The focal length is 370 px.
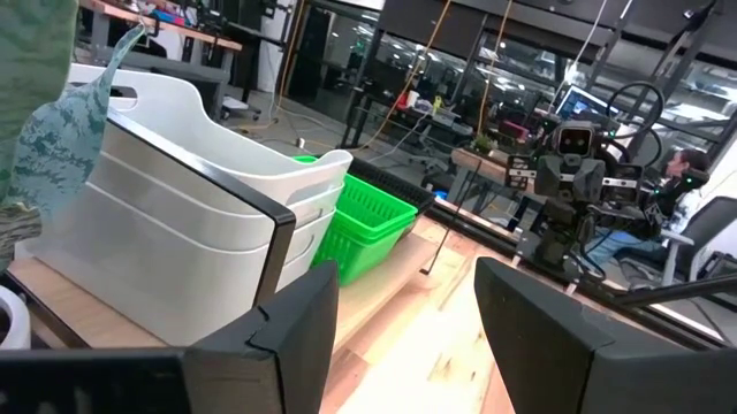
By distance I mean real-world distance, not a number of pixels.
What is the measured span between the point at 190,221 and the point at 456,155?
80.34 inches

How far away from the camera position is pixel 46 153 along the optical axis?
0.155 meters

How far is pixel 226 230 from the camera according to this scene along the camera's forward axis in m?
0.186

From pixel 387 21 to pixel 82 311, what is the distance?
5605 mm

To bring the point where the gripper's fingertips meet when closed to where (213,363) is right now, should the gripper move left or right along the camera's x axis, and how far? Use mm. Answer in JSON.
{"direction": "left", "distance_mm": 28}

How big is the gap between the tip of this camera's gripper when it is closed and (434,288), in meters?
0.430

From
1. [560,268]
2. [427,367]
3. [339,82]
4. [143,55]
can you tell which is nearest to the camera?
[427,367]

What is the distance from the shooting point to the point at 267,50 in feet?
15.611

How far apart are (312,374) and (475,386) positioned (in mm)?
338

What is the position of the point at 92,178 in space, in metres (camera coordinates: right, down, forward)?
(-0.162, -0.019, 0.214)

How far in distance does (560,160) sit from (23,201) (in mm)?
602

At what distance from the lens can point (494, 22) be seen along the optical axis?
498.8 centimetres

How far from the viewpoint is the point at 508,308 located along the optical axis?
0.274 feet

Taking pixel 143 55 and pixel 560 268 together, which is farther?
pixel 143 55

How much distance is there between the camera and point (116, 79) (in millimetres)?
293

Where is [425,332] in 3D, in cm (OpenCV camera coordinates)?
(6.0, 13.7, 41.7)

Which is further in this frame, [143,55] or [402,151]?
[402,151]

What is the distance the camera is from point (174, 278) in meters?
0.211

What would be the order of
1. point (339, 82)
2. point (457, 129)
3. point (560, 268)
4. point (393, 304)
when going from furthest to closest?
1. point (339, 82)
2. point (457, 129)
3. point (560, 268)
4. point (393, 304)

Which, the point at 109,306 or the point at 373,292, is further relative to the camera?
the point at 373,292

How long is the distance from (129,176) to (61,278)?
0.118 meters

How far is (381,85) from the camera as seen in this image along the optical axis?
15.999 feet

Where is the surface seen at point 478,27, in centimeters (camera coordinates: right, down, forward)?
(141.2, -245.0, 492.9)

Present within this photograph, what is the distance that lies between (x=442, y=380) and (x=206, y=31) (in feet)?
12.721

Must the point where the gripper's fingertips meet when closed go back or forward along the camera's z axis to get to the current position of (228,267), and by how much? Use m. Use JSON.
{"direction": "forward", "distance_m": 0.089}

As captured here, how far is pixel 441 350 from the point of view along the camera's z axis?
39.9 centimetres

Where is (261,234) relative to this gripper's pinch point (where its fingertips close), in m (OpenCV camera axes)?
(-0.067, -0.007, 0.085)
